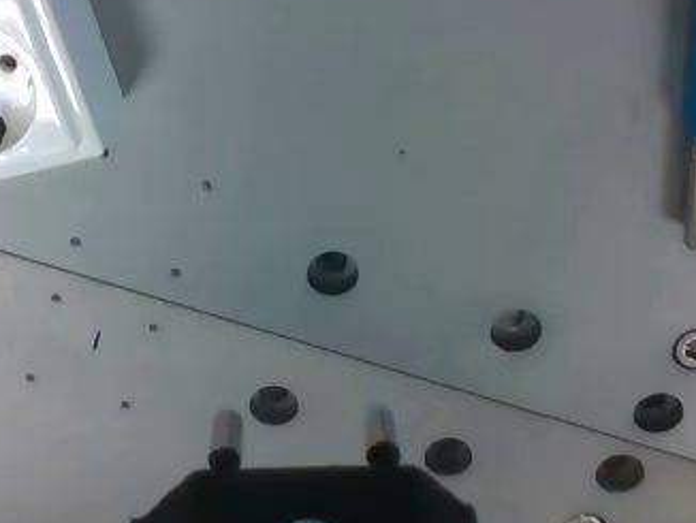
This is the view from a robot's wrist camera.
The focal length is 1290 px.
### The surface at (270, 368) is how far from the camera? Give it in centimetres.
47.2

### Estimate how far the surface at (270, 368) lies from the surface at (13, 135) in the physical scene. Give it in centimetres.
14.0

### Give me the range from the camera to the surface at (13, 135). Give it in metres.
0.376

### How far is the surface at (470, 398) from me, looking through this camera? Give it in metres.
0.481

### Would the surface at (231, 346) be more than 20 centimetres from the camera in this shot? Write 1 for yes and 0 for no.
1

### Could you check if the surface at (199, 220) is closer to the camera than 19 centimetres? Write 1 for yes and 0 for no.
0

